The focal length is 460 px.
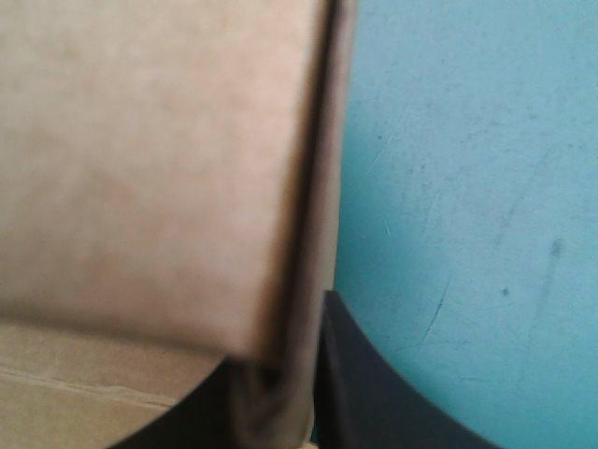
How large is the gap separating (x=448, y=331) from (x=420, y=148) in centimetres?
11.0

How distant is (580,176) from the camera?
0.26 meters

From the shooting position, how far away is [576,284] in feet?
0.87

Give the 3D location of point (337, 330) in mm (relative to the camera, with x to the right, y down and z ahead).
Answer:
(8, 27, 96)

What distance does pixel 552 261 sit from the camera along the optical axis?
26.6 centimetres

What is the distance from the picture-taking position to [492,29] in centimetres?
27.0

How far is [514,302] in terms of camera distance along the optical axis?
0.27 metres

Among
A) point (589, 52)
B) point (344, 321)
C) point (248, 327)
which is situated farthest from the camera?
point (589, 52)

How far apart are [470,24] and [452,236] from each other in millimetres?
124

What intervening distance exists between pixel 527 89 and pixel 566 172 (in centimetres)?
5.2

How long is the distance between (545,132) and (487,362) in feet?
0.45

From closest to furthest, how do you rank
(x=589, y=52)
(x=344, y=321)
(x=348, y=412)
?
(x=348, y=412)
(x=344, y=321)
(x=589, y=52)

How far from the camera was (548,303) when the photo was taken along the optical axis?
267 mm

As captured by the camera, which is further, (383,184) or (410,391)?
(383,184)

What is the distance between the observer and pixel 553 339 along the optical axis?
26.7cm

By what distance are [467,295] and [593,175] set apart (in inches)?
3.83

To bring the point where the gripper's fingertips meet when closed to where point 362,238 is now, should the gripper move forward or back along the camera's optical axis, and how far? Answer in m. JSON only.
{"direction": "forward", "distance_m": 0.159}

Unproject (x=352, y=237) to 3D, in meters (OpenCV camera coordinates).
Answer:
(0.034, 0.021, 0.282)

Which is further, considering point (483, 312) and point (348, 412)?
point (483, 312)

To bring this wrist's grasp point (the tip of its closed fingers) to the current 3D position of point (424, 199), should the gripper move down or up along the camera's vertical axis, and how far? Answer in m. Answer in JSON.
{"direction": "up", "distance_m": 0.034}

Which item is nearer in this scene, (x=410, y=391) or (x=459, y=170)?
(x=410, y=391)

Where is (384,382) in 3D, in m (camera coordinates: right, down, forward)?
(0.015, 0.030, 0.079)

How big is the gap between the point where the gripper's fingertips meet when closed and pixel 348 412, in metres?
0.05

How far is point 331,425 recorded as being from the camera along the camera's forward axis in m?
0.07

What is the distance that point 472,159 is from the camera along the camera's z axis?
272 mm

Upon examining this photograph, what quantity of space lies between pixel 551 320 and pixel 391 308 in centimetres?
9.0

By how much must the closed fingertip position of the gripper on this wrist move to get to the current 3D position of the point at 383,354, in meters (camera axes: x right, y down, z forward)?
(0.050, 0.059, 0.158)
